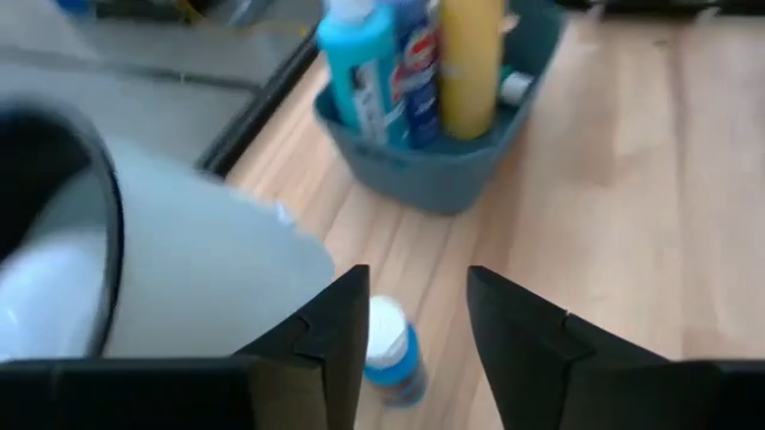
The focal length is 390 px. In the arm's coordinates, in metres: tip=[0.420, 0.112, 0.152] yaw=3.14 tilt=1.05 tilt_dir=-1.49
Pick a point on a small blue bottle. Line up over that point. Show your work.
Small blue bottle: at (395, 369)
Spot straight below the gripper: (441, 417)
Offset right in the picture ≈ -0.019 m
Offset up in the picture ≈ 0.006 m
Picture right, in the arm's axes = (cos(yaw), sin(yaw)) = (cos(3.14), sin(3.14)) = (-1.000, 0.002)
Picture up, in the arm's axes = (-sin(yaw), cos(yaw)) = (-0.002, -1.000)
Move = offset right × picture right + offset up × picture up = -0.019 × (-1.000, 0.002) + 0.006 × (-0.002, -1.000) = (0.019, -0.006) m
Goal = tip + move = (0.420, 0.112) + (0.019, -0.006) = (0.439, 0.106) m
Length of the move = √(0.019² + (-0.006)²) = 0.01992 m
Already lined up (within 0.02 m)? 0.01992 < 0.02, so yes
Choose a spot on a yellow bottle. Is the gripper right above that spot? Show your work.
Yellow bottle: at (473, 31)
Spot straight below the gripper: (441, 417)
Offset right in the picture ≈ 0.048 m
Offset up in the picture ≈ 0.224 m
Picture right, in the arm's axes = (cos(yaw), sin(yaw)) = (cos(3.14), sin(3.14)) = (-1.000, 0.002)
Picture up, in the arm's axes = (-sin(yaw), cos(yaw)) = (-0.002, -1.000)
Move = offset right × picture right + offset up × picture up = 0.048 × (-1.000, 0.002) + 0.224 × (-0.002, -1.000) = (-0.048, -0.224) m
Goal = tip + move = (0.420, 0.112) + (-0.048, -0.224) = (0.372, -0.112) m
Length of the move = √((-0.048)² + (-0.224)²) = 0.229 m
Lined up (within 0.02 m)? 0.229 ≥ 0.02, so no
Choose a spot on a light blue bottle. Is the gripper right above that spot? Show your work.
Light blue bottle: at (356, 29)
Spot straight below the gripper: (441, 417)
Offset right in the picture ≈ -0.029 m
Offset up in the picture ≈ 0.185 m
Picture right, in the arm's axes = (cos(yaw), sin(yaw)) = (cos(3.14), sin(3.14)) = (-1.000, 0.002)
Picture up, in the arm's axes = (-sin(yaw), cos(yaw)) = (-0.002, -1.000)
Move = offset right × picture right + offset up × picture up = -0.029 × (-1.000, 0.002) + 0.185 × (-0.002, -1.000) = (0.029, -0.185) m
Goal = tip + move = (0.420, 0.112) + (0.029, -0.185) = (0.449, -0.073) m
Length of the move = √(0.029² + (-0.185)²) = 0.187 m
Lined up (within 0.02 m)? 0.187 ≥ 0.02, so no
